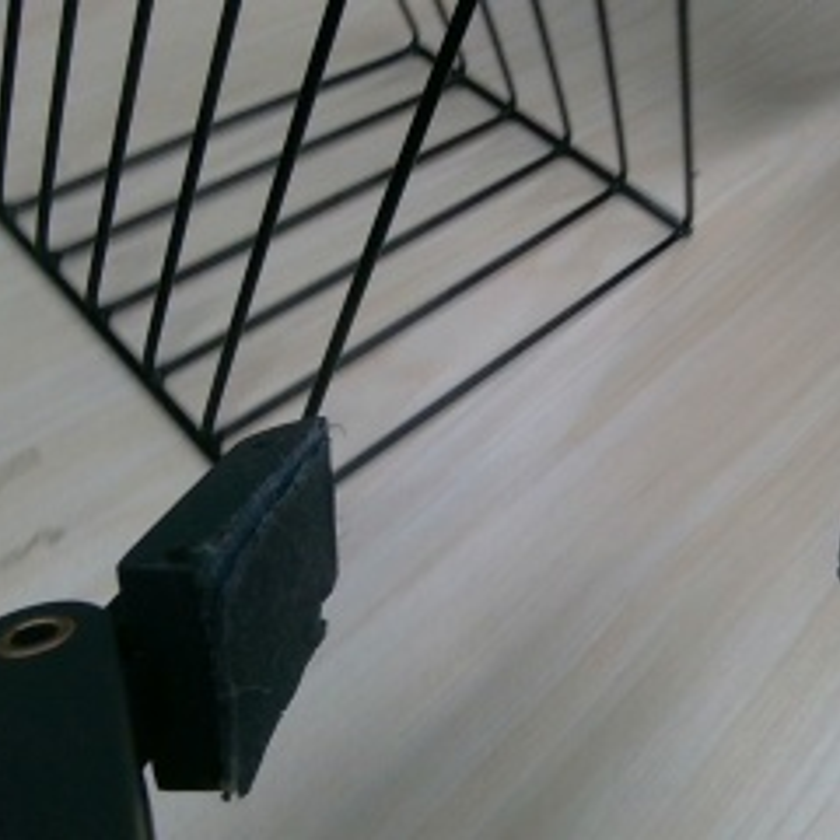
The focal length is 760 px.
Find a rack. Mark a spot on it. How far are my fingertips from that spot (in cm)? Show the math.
Where the fingertips would meet: pixel (590, 470), depth ≈ 11.4 cm
Rack: pixel (467, 120), depth ≈ 32.7 cm
Ahead = object depth - fingertip depth = 32.7 - 11.4 = 21.3 cm
Right of the fingertips ≈ -3.5 cm
Down from the fingertips ≈ -13.7 cm
Distance = √(ahead² + right² + down²) = √(21.3² + (-3.5)² + (-13.7)²) = 25.6 cm
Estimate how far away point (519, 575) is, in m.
0.21
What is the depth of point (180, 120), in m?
0.31
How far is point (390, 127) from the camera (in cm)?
31.8
